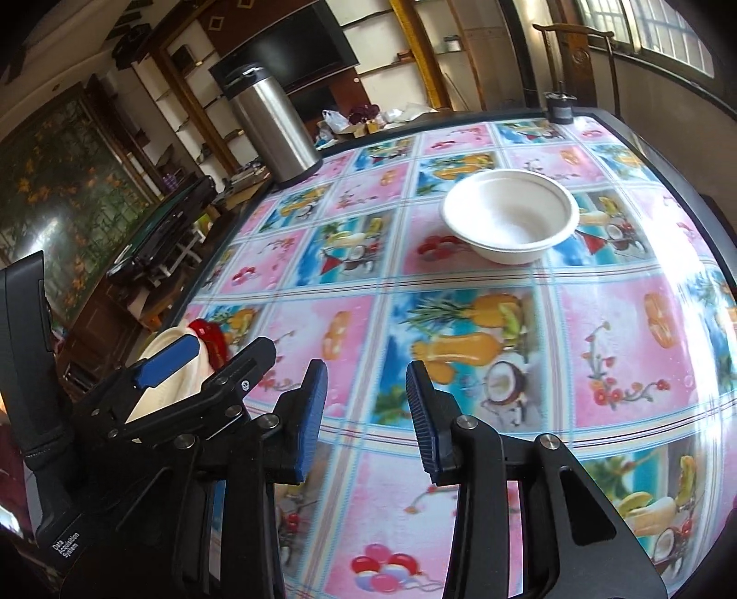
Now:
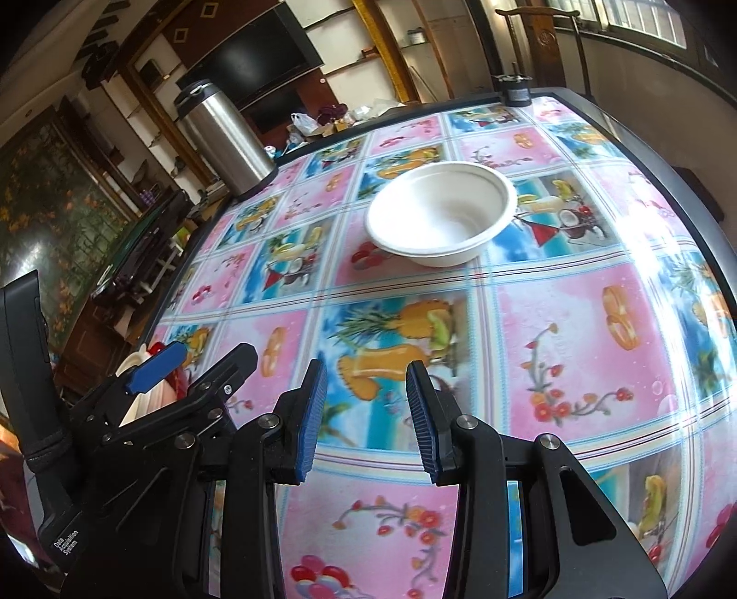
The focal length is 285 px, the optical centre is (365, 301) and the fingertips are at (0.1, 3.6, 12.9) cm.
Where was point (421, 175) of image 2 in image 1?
[488, 178]
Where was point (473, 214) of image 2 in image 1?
[535, 221]
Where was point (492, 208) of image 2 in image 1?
[554, 216]
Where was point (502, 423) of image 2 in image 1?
[569, 406]
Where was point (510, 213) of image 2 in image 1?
[574, 222]
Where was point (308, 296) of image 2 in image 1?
[374, 283]
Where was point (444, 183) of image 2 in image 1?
[508, 189]
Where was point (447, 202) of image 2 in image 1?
[510, 206]
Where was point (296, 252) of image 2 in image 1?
[356, 240]
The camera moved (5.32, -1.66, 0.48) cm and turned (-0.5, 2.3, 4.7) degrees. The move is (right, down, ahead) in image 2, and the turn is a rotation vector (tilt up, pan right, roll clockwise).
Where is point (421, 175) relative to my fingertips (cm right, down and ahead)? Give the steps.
Match in image 1: (488, 178)
Lens distortion: too large to triangulate
Depth ≈ 26.2 cm
Right of the camera ≈ 5.6 cm
Down from the camera ≈ -12.6 cm
From the fingertips = (right, down, depth) - fingertips = (5.6, -12.6, 26.2) - (0.1, 3.6, 12.9) = (5.5, -16.2, 13.3) cm
Between the fingers? no
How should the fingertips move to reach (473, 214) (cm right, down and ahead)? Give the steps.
Match in image 1: (535, 221)
Lens distortion: too large to triangulate
Depth ≈ 24.9 cm
Right of the camera ≈ 10.3 cm
Down from the camera ≈ -8.2 cm
From the fingertips = (right, down, depth) - fingertips = (10.3, -8.2, 24.9) - (0.1, 3.6, 12.9) = (10.2, -11.8, 12.0) cm
Between the fingers? no
